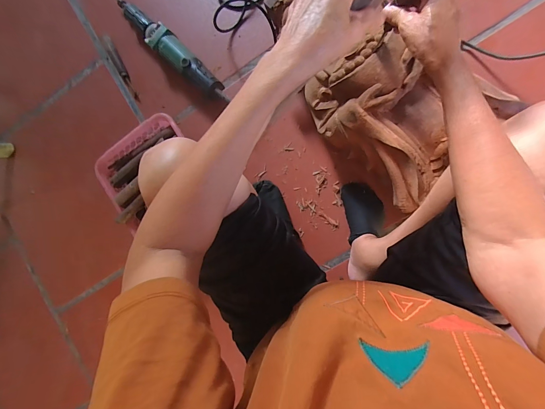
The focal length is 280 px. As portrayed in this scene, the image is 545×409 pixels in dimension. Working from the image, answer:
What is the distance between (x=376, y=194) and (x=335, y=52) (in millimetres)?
449

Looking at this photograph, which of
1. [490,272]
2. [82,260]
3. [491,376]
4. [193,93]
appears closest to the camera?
[491,376]

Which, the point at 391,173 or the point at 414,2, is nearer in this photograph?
the point at 414,2

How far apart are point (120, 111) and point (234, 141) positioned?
0.75 m

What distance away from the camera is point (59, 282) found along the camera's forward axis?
2.627ft

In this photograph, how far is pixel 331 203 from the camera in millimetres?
669

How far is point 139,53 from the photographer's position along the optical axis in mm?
745

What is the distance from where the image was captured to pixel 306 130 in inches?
26.66

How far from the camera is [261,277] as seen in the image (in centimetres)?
39.8

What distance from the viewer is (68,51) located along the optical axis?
35.68 inches

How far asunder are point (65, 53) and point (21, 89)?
6.80 inches

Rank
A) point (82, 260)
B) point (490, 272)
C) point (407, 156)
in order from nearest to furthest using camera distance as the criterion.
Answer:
point (490, 272)
point (407, 156)
point (82, 260)

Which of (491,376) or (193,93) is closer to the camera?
(491,376)

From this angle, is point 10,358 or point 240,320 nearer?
point 240,320

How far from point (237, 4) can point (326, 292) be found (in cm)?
71.1

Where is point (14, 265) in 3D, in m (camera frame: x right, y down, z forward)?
(-0.899, 0.214, 0.978)

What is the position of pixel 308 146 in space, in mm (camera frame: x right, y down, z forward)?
(87, -141, 679)

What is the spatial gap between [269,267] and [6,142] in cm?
91.0

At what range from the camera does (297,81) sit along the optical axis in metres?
0.26

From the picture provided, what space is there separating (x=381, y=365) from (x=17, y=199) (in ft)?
3.26

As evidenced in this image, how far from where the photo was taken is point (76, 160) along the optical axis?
0.83 m

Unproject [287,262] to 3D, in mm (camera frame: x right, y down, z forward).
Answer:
(21, 83, 400)

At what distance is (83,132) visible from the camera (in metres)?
0.83
